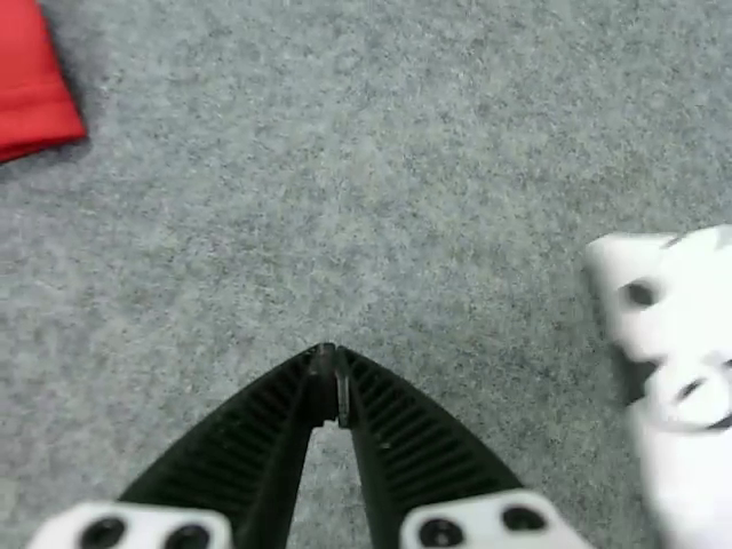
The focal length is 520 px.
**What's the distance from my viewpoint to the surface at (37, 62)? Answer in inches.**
About 6.6 in

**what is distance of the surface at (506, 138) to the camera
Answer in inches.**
About 8.0 in

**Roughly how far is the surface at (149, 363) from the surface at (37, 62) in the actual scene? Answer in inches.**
About 4.1 in

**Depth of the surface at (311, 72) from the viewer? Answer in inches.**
About 7.8 in

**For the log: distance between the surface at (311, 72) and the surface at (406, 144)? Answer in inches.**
About 1.8 in

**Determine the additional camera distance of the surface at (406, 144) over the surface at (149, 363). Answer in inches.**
About 1.2 in

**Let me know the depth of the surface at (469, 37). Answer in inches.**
About 8.3 in

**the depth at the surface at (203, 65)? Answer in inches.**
About 7.6 in

